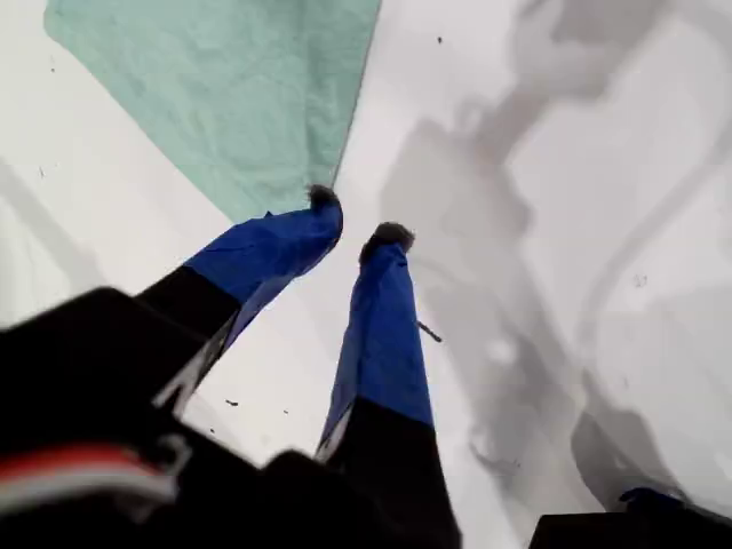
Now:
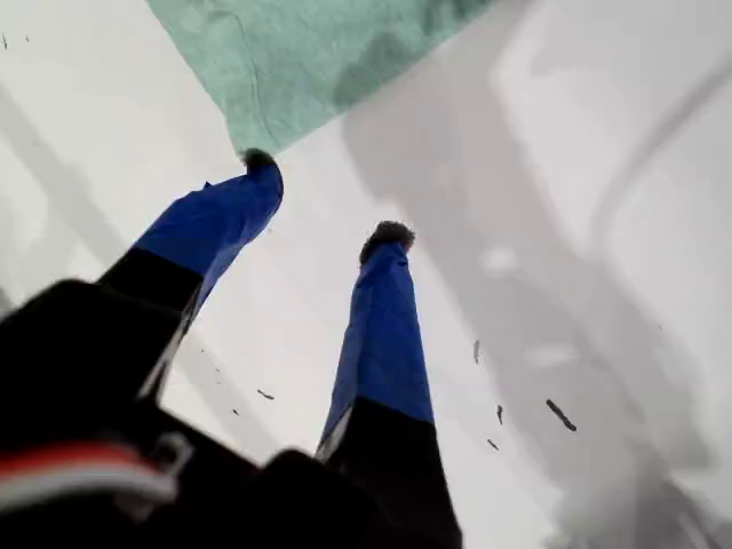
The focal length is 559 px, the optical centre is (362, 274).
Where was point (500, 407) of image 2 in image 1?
hidden
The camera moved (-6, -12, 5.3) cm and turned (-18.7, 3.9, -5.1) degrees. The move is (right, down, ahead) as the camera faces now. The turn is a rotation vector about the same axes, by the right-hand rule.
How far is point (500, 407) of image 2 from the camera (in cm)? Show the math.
In image 1: hidden, so can't triangulate
Depth ≈ 23.6 cm
